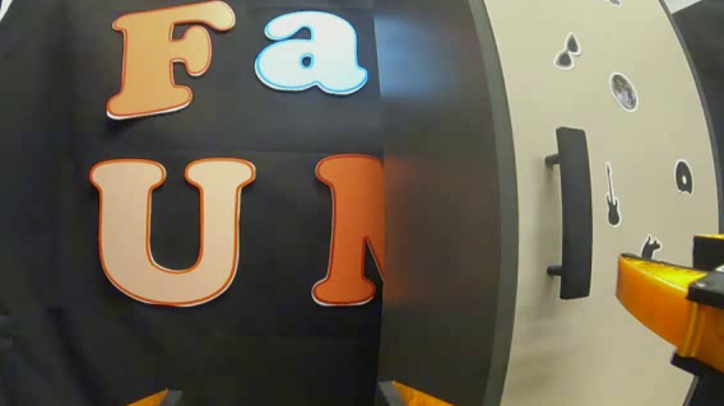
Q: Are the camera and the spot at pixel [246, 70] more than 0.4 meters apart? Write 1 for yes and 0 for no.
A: 1
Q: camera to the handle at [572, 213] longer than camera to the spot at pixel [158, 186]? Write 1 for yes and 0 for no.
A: 0
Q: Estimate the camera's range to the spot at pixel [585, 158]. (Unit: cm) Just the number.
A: 29.1
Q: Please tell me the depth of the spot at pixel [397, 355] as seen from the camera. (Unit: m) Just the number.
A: 0.538
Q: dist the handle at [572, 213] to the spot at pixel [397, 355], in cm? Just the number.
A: 36.2
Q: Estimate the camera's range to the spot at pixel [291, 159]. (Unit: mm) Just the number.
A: 730
